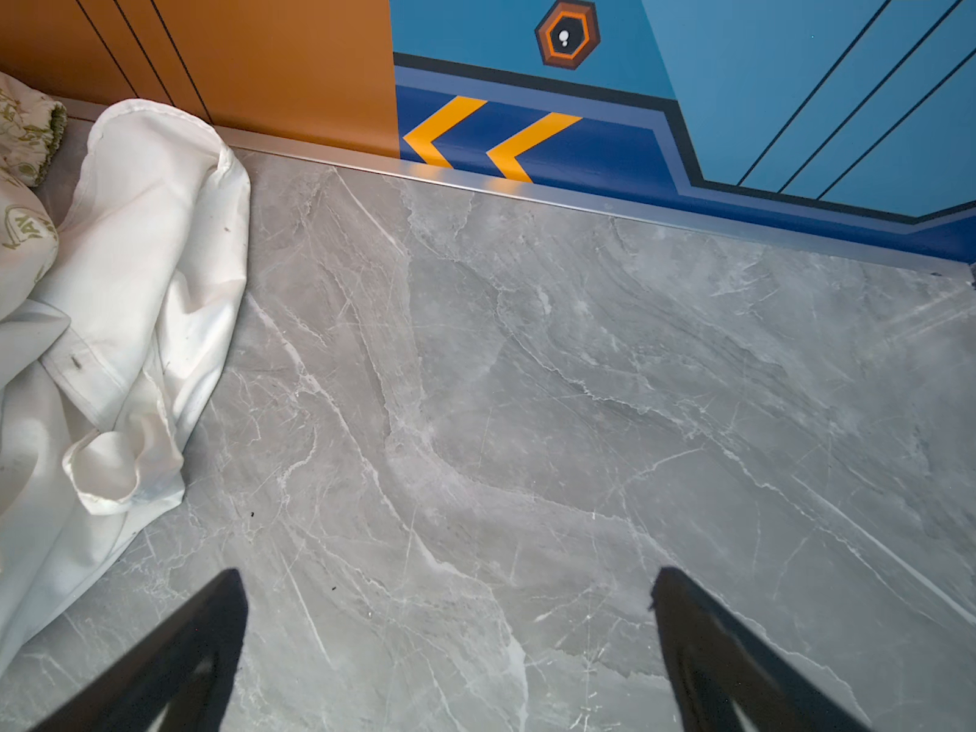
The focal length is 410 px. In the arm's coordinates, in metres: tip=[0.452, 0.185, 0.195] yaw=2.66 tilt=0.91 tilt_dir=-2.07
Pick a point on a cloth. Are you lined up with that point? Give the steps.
Cloth: pixel (33, 430)
Going straight down, the gripper lands at: (439, 573)
Offset right in the image ≈ -0.232 m
Offset up in the image ≈ 0.070 m
Image right, in the arm's axes = (cos(yaw), sin(yaw)) = (cos(2.66), sin(2.66)) = (-0.886, 0.463)
Image up, in the arm's axes = (-sin(yaw), cos(yaw)) = (-0.463, -0.886)
Move = offset right * image right + offset up * image up = -0.232 * (-0.886, 0.463) + 0.070 * (-0.463, -0.886) = (0.173, -0.169) m
New position = tip + move = (0.452, 0.185) + (0.173, -0.169) = (0.625, 0.016) m
Distance to move = sqrt(0.173^2 + (-0.169)^2) = 0.242 m
Lined up (within 0.02 m)? 0.242 >= 0.02, so no
